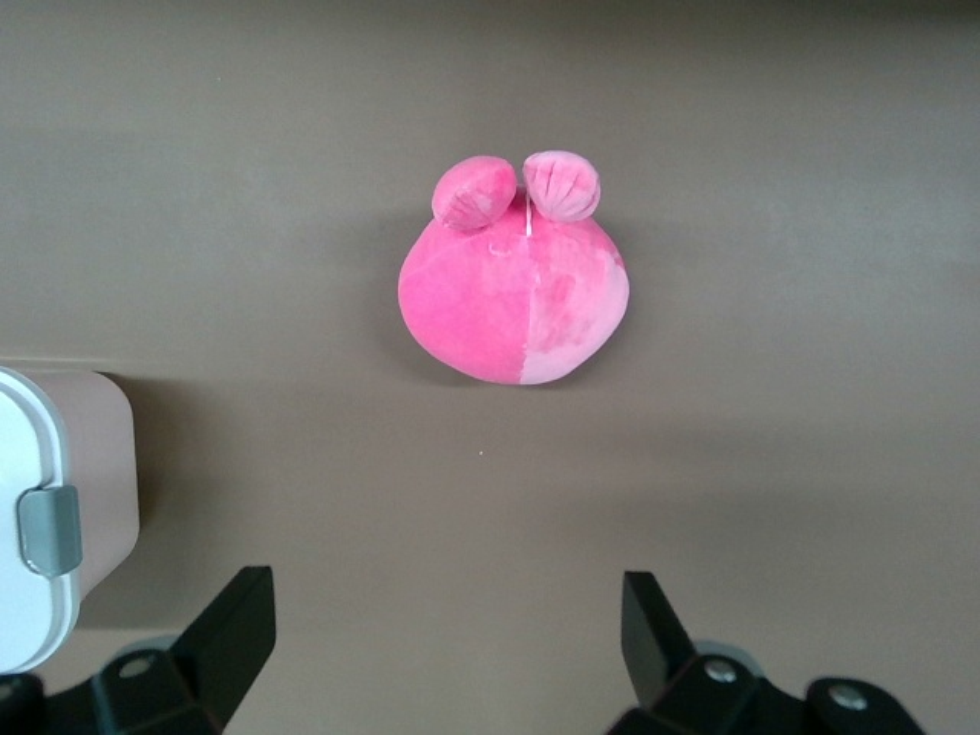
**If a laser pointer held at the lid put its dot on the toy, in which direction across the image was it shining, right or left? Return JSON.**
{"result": "right"}

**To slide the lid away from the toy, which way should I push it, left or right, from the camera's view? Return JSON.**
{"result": "left"}

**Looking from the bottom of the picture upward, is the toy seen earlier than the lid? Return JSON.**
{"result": "no"}

